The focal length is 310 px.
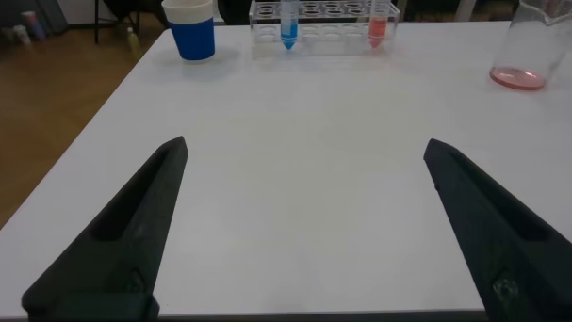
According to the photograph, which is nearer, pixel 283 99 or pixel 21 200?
pixel 283 99

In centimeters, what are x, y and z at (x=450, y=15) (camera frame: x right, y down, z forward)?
(159.2, -140.5, 292.3)

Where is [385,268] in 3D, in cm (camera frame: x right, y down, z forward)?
(7.8, 8.4, 23.7)

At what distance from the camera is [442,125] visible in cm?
37.3

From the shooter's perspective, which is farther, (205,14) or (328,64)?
(328,64)

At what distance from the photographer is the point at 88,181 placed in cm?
30.6

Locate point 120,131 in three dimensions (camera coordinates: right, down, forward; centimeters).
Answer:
(-20.3, -3.6, 36.8)

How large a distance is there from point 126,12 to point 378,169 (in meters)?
2.935

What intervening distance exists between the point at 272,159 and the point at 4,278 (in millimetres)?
244

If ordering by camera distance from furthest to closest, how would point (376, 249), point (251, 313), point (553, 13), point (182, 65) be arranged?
point (182, 65) > point (553, 13) > point (376, 249) > point (251, 313)

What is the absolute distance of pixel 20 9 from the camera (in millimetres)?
2429

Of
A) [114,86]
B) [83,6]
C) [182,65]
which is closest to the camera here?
[182,65]

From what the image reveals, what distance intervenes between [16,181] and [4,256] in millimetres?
1431

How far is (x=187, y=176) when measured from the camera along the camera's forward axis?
31.0 centimetres

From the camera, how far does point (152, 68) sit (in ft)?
1.612

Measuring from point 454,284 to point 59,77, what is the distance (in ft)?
8.330

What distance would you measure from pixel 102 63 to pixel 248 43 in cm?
211.8

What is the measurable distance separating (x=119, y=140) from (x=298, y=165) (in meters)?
0.214

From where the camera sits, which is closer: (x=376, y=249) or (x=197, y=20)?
(x=376, y=249)

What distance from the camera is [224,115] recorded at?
39.1cm

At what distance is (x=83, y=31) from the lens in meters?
2.663

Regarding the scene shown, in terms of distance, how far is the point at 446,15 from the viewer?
9.603 feet

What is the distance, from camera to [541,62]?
39.6cm
